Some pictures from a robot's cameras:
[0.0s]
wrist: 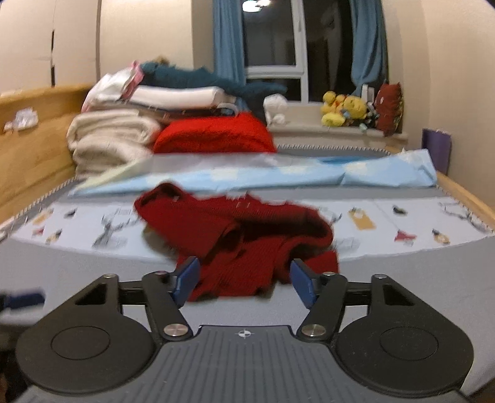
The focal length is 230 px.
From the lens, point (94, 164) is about 108.9 centimeters away.
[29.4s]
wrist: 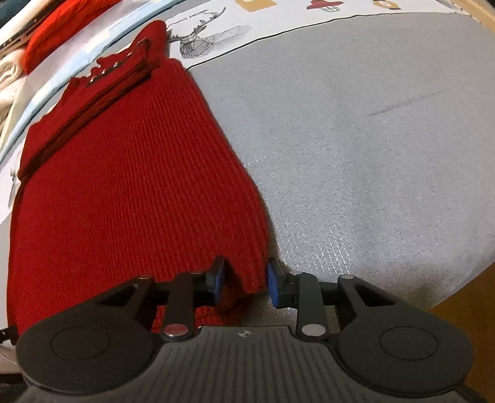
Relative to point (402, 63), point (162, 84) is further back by 7.3 centimeters.
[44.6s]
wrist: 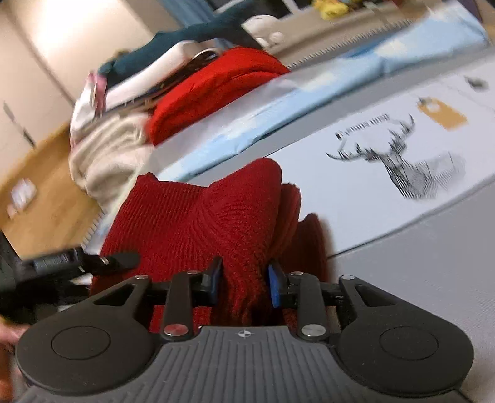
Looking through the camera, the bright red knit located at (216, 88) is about 70.8 centimeters away.
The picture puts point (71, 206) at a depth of 102.6 centimeters.
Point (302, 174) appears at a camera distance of 41.6 centimeters.
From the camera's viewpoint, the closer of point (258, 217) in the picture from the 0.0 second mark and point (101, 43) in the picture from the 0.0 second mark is point (258, 217) in the picture from the 0.0 second mark.
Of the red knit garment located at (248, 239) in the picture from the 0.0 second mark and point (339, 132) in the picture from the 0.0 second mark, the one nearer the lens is the red knit garment located at (248, 239) in the picture from the 0.0 second mark.
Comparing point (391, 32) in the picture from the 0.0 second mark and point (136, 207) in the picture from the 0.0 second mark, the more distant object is point (391, 32) in the picture from the 0.0 second mark.
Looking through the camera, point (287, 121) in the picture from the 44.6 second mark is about 60.4 centimeters away.
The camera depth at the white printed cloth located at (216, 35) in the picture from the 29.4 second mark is 31.9 centimeters.
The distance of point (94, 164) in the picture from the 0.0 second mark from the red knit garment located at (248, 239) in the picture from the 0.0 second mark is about 105.1 centimeters.
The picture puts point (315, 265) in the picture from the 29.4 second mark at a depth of 16.0 centimeters.
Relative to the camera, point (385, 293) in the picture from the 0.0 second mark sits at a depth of 7.5 centimeters.
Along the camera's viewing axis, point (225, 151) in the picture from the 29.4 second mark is 19.9 centimeters out.
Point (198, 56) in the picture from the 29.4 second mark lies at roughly 30.3 centimeters from the camera.
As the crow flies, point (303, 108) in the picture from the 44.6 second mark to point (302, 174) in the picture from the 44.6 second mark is 26.7 centimeters.
